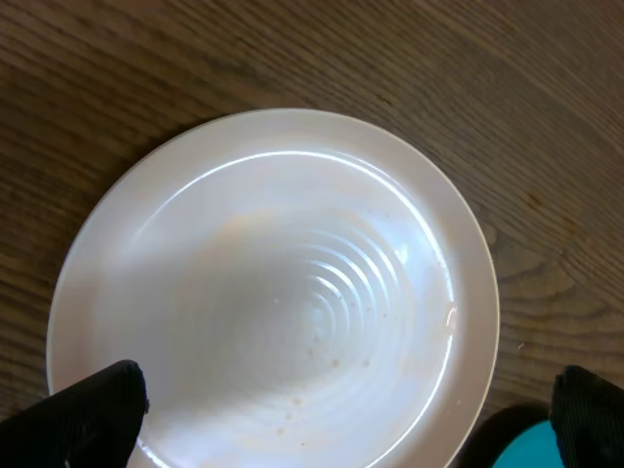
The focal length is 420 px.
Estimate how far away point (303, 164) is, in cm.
18.7
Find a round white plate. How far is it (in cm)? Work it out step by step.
Location: (281, 260)
Endpoints: (56, 288), (497, 288)
Size in pixels = 497 − 56 = 441 px
Real size ≈ 18.4 cm
Depth = focal length × real size ÷ size in pixels = 420 × 18.4 ÷ 441 = 17.5 cm
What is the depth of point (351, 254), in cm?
20.0
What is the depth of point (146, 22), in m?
0.180
